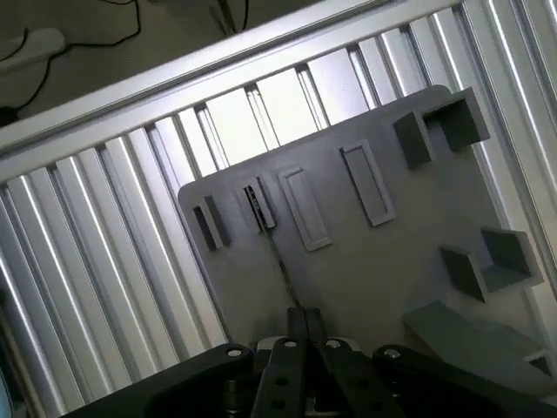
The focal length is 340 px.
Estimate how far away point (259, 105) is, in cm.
25.3
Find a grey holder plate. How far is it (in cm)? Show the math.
Position in the image: (360, 222)
Opposite edges: (203, 272), (492, 206)
Size in pixels = sqrt((492 - 203)**2 + (272 - 206)**2) = 296 px
Physical size ~ 21.1 cm
Depth = focal length * physical size / size in pixels = 340 * 21.1 / 296 = 24.2 cm
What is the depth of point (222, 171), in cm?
24.4
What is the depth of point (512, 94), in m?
0.247
